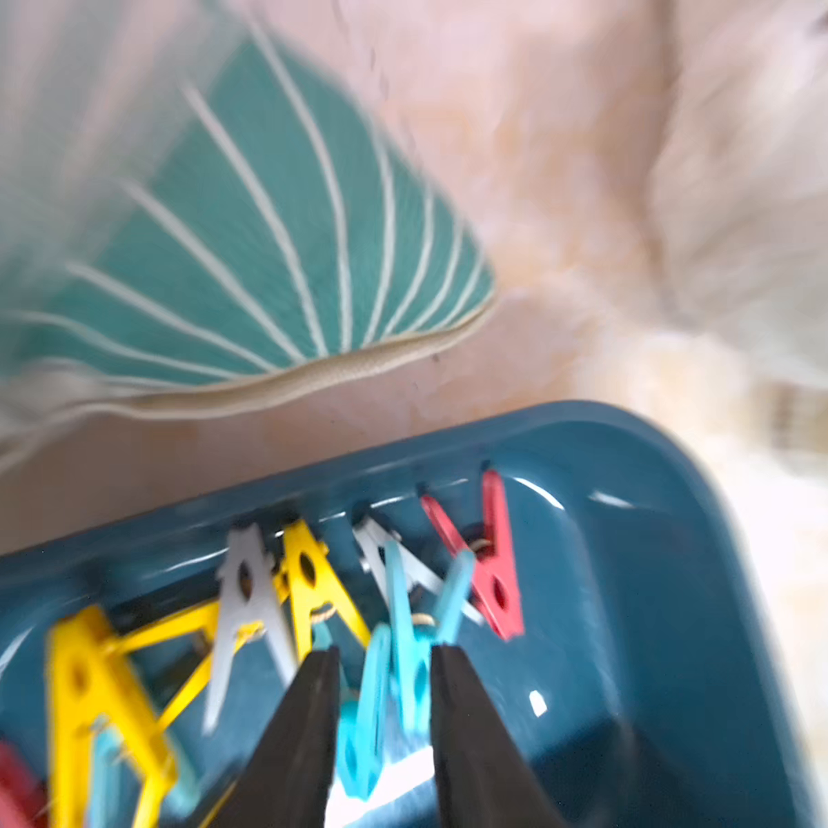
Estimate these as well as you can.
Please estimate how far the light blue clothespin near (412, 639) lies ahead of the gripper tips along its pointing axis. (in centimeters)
4.3 cm
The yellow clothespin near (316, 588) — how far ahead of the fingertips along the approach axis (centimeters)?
5.5 cm
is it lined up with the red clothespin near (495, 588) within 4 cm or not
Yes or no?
no
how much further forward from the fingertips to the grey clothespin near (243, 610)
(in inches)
1.6 in
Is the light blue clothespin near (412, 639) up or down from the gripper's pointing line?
down
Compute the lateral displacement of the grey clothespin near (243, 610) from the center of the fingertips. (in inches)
1.7 in left
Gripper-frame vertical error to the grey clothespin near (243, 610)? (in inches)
1.2 in down
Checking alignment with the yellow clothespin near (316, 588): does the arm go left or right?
left
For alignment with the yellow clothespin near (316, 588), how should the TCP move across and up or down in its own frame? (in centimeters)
2.2 cm left, then 3.6 cm down
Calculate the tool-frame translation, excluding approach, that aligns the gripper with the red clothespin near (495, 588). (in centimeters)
4.5 cm right, then 5.0 cm down
